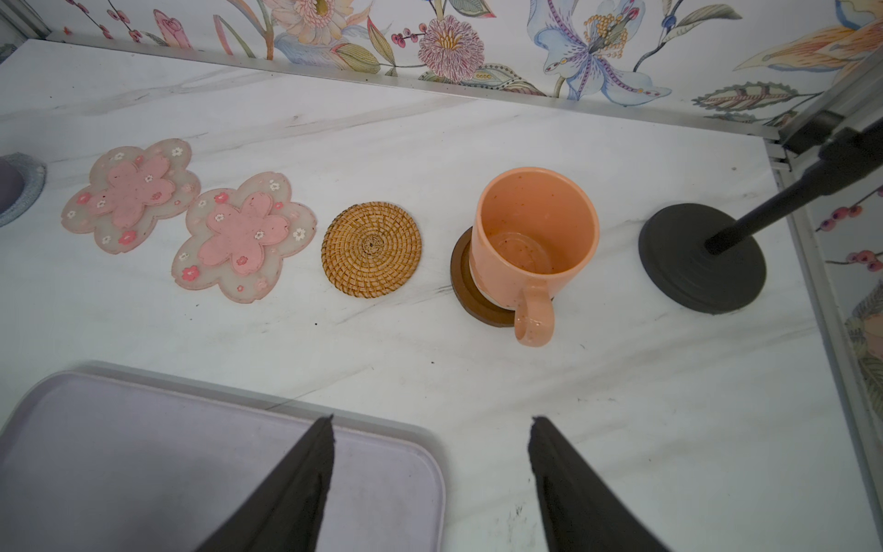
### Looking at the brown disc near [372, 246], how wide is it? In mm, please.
About 107 mm

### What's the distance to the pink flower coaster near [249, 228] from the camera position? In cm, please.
About 34.8 cm

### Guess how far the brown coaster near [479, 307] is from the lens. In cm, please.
About 29.7 cm

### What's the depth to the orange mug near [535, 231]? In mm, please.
About 300 mm

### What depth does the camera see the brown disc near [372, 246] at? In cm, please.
About 33.2 cm

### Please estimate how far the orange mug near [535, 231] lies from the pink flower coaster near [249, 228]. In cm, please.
About 30.9 cm

